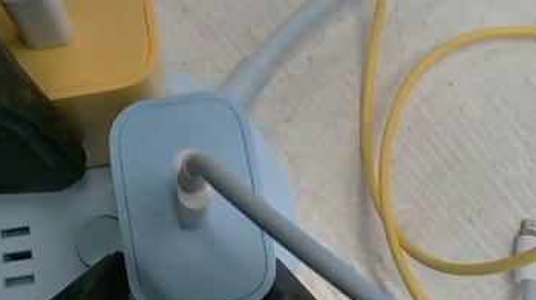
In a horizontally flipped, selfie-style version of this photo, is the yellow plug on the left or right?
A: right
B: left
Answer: A
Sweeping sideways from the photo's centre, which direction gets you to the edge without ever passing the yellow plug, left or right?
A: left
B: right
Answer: B
